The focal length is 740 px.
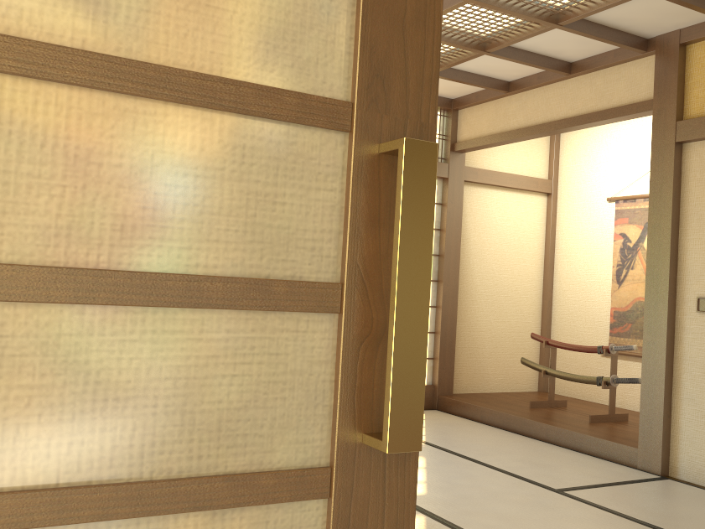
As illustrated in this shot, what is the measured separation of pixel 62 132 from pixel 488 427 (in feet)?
19.8

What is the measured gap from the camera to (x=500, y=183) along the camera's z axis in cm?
749

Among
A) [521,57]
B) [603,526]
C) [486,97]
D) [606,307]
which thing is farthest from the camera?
[606,307]

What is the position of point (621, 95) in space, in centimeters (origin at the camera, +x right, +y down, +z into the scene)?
(199, -125, 551)

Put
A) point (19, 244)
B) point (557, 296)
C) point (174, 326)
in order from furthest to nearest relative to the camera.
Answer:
point (557, 296) > point (174, 326) > point (19, 244)

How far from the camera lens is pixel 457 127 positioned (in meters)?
7.22

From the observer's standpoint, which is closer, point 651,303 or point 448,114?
point 651,303

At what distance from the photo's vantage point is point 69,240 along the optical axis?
2.01 ft

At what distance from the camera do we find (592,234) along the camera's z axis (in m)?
7.43

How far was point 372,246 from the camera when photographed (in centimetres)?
74

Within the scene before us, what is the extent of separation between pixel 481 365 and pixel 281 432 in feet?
22.8

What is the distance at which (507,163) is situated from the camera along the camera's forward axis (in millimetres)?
7634

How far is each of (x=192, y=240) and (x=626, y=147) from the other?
7119 mm

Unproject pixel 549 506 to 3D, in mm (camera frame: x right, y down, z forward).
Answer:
(1068, 1313, 4052)

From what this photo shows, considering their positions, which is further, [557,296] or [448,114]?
[557,296]

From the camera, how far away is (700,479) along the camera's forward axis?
4777 mm

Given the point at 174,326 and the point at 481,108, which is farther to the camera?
the point at 481,108

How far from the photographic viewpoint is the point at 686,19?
4850 mm

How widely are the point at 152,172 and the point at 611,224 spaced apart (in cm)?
712

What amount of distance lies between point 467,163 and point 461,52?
1819 millimetres

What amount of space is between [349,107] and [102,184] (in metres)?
0.25

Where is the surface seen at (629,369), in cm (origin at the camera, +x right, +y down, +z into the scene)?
(258, 98, 695)

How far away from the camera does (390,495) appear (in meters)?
0.76
